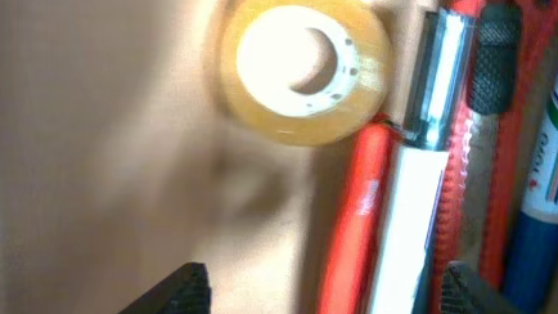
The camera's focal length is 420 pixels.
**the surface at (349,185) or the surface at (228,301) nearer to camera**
the surface at (349,185)

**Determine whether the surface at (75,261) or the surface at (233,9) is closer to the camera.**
the surface at (233,9)

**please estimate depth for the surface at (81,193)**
roughly 18.7 cm

